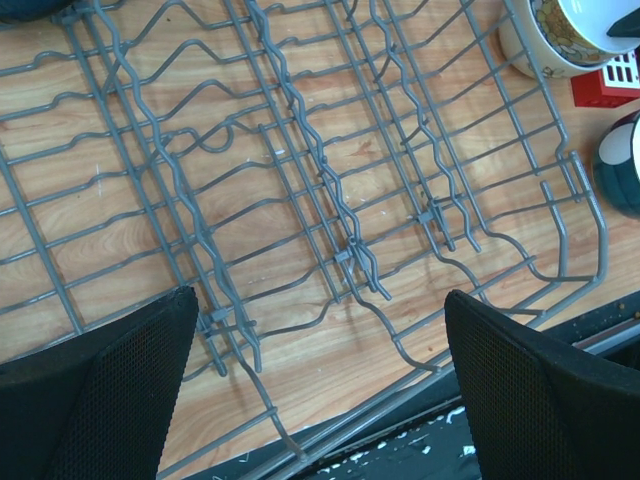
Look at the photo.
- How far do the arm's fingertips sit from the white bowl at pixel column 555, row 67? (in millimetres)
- 369 millimeters in a straight line.
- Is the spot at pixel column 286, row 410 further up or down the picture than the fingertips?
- The spot at pixel column 286, row 410 is further down in the picture.
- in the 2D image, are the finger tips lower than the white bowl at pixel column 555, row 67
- Yes.
